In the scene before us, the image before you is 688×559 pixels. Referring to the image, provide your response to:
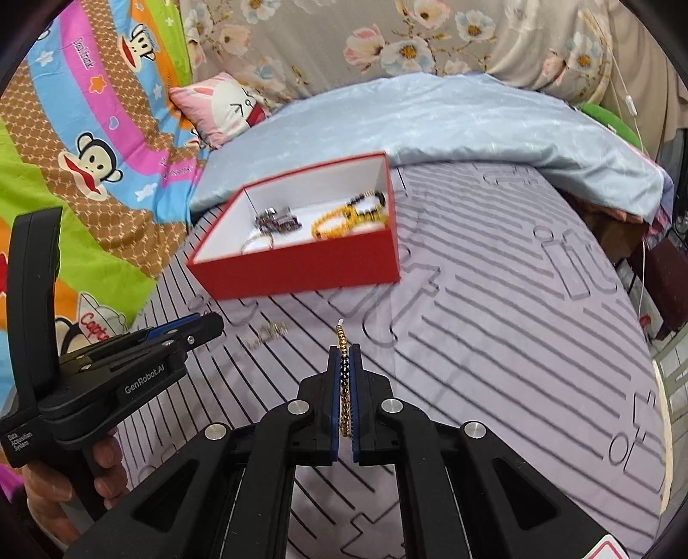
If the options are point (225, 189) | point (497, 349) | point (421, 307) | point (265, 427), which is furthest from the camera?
point (225, 189)

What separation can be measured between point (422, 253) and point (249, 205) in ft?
0.937

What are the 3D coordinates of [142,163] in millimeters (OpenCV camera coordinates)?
(-571, -356, 524)

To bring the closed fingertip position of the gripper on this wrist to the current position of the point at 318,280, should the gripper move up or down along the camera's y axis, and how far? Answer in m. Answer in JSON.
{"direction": "up", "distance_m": 0.045}

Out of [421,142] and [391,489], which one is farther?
[421,142]

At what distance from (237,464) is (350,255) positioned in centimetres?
19.1

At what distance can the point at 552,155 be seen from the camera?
0.324 meters

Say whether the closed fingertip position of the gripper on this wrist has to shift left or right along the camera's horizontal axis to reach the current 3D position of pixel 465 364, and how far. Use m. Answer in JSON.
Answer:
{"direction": "right", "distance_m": 0.091}

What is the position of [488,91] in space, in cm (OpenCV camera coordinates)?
(51.9, -71.6, 65.9)

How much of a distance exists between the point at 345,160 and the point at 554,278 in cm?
29.8

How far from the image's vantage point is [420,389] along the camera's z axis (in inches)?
7.29

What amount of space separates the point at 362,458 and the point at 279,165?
0.520 meters

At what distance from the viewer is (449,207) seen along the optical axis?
311mm

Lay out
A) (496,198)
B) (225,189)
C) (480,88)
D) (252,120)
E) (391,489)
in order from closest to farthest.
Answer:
1. (391,489)
2. (496,198)
3. (225,189)
4. (480,88)
5. (252,120)

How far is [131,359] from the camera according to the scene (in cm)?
8.8

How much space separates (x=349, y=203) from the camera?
0.364 meters

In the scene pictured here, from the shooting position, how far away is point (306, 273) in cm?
25.4

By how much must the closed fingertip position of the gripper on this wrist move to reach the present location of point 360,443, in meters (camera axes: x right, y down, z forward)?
(0.003, 0.007, -0.062)

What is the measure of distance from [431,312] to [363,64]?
113.7 cm

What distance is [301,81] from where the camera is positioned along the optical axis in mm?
896

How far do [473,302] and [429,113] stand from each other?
1.761 ft

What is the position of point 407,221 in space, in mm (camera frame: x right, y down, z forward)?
(76, -83, 312)

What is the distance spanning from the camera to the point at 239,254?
0.793ft

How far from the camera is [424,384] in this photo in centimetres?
18.6

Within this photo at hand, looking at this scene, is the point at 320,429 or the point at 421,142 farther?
the point at 421,142

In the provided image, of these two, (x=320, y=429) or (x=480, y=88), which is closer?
(x=320, y=429)

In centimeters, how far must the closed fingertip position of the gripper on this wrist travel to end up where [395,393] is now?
8.1
